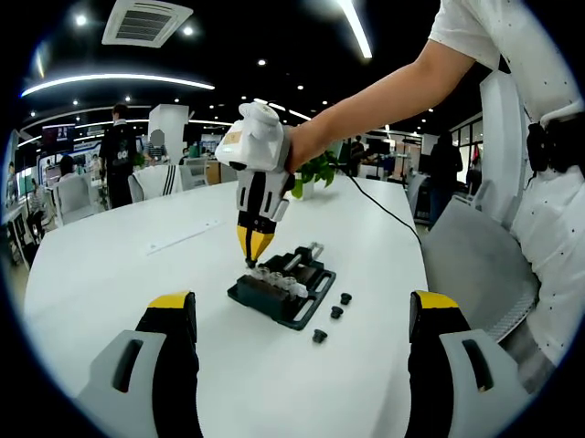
[request] If I'm looking through this camera, how far away is pixel column 273, row 294 (millimeters)? A rough figure will do.
[reply] 239 millimeters.
[request] If I'm looking through this camera, how far away is pixel column 452, row 228 (millimeters)? A rough figure will do.
[reply] 362 millimeters.
[request] If I'm looking through this camera, how far away is pixel column 196, row 204 (millimeters)? A rough figure will do.
[reply] 774 millimeters.
